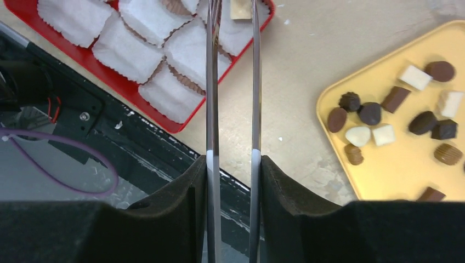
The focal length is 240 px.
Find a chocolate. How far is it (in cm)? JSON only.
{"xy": [394, 98], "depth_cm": 31.9}
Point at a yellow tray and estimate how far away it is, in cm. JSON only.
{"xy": [401, 169], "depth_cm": 37.0}
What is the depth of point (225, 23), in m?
0.309
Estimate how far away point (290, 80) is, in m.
0.339
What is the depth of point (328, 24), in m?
0.313
